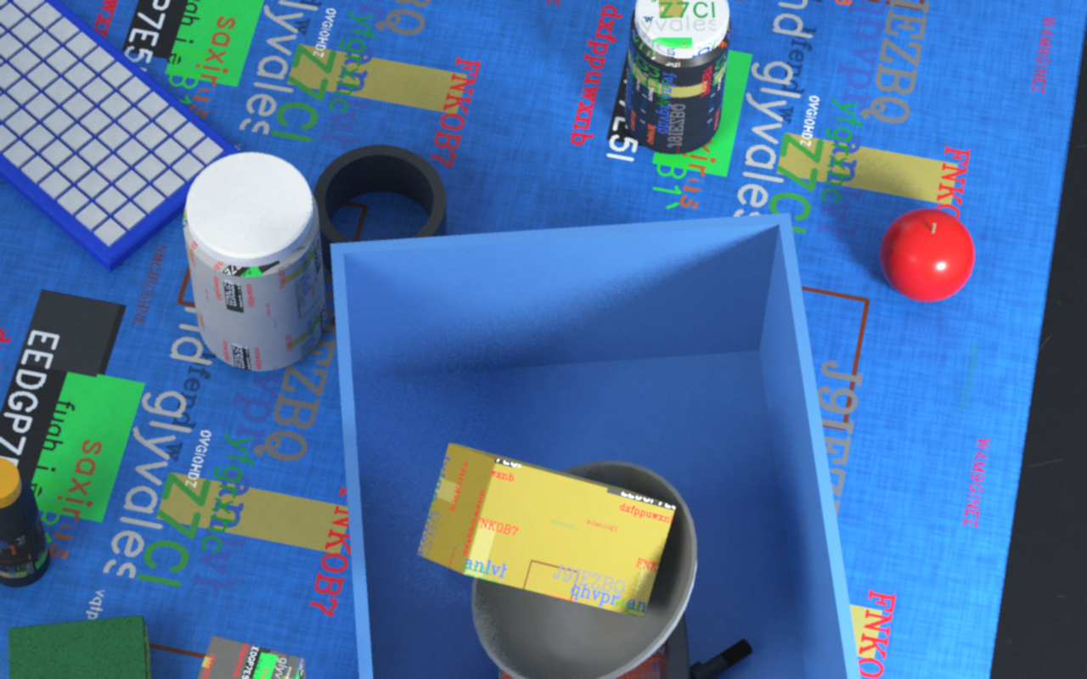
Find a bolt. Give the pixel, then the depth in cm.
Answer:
(721, 661), 206.1 cm

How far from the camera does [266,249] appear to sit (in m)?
2.054

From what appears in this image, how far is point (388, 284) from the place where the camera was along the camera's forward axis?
2.072 m

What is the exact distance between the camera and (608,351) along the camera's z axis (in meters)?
2.177

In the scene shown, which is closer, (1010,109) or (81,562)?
(81,562)

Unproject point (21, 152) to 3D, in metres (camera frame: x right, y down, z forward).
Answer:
(-0.373, -0.134, 2.249)

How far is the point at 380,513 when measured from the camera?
6.977 ft

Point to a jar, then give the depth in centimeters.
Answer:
[255,261], 205.7 centimeters

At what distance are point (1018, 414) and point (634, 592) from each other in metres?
0.375

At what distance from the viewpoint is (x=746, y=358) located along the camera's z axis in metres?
2.192

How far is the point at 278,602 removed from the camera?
2.096m

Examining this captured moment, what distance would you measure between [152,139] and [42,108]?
85 mm

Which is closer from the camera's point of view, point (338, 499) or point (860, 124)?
point (338, 499)

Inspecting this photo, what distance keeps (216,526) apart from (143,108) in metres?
0.335

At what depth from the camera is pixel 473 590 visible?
1.998m

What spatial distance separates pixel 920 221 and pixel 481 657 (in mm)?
434

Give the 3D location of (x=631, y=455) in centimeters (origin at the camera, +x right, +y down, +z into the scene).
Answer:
(6.0, 7.9, 215.2)

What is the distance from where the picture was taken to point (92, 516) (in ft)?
6.972
